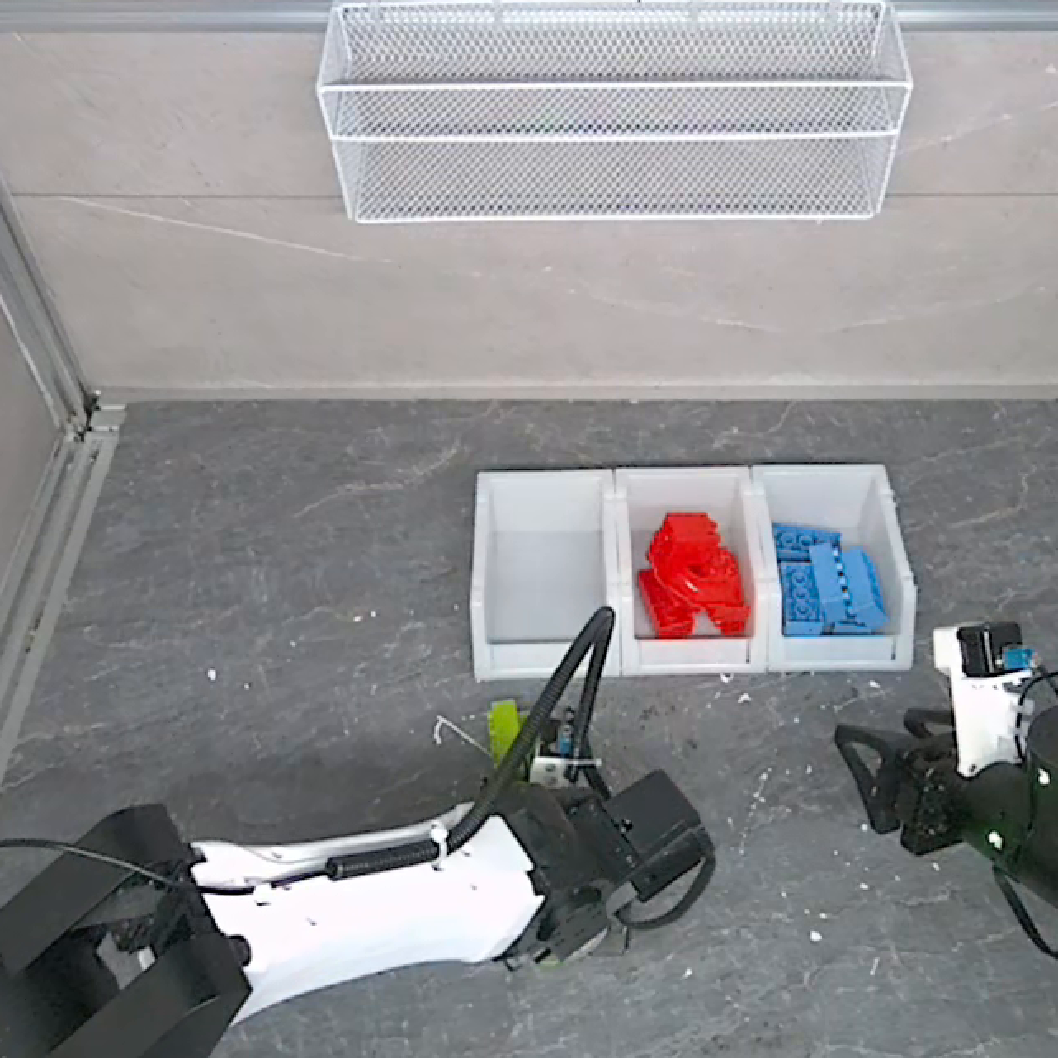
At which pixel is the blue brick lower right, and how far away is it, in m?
(832, 588), 1.013 m
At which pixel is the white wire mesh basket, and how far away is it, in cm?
(778, 122), 90.3 cm
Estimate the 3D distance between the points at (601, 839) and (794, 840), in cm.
30.3
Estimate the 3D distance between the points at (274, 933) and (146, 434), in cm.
83.3
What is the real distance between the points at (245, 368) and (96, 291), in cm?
15.9
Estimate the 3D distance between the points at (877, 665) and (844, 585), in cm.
7.4
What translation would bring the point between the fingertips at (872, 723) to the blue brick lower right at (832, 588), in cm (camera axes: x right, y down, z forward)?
0.6, -8.2, 17.1
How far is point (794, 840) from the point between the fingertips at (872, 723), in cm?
14.5
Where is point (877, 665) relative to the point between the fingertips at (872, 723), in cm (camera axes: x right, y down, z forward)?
4.5, -1.6, 17.4
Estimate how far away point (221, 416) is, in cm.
122.4
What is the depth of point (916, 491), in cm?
115.9
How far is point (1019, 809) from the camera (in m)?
0.713
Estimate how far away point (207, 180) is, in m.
1.073
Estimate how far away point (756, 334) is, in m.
1.213
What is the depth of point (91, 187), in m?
1.087
